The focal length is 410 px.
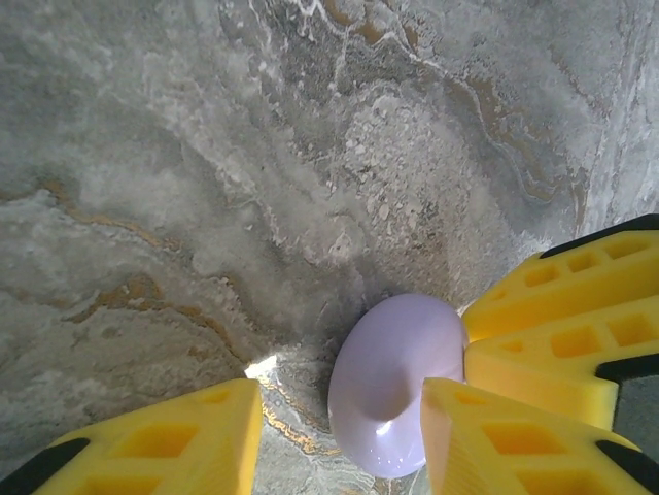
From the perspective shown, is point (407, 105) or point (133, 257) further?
point (407, 105)

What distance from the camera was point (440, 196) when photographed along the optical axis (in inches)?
5.19

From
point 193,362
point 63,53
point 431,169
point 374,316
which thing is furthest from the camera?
point 431,169

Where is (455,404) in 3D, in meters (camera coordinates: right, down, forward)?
(0.023, 0.029, 0.073)

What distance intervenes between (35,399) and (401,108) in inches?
4.17

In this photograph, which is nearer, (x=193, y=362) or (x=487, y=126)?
(x=193, y=362)

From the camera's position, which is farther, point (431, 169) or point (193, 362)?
point (431, 169)

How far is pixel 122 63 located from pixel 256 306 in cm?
5.5

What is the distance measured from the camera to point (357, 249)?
0.112 m

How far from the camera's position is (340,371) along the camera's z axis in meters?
0.102

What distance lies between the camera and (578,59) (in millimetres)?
180

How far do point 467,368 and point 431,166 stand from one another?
0.202 feet

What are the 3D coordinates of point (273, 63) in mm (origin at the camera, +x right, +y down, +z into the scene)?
(-12, -39, 86)

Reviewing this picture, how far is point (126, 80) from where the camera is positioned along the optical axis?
2.71 inches

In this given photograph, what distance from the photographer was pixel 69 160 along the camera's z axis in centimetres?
6.6

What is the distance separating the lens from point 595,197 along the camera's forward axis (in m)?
0.225

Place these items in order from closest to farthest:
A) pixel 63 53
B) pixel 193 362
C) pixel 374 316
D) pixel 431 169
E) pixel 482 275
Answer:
pixel 63 53 → pixel 193 362 → pixel 374 316 → pixel 431 169 → pixel 482 275

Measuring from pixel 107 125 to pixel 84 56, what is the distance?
11 millimetres

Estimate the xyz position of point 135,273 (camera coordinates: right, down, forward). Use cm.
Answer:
(-3.6, 0.5, 7.6)

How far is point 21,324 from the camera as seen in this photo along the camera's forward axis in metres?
0.065

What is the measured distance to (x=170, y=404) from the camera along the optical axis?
0.073 m

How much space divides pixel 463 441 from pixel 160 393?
0.195 ft
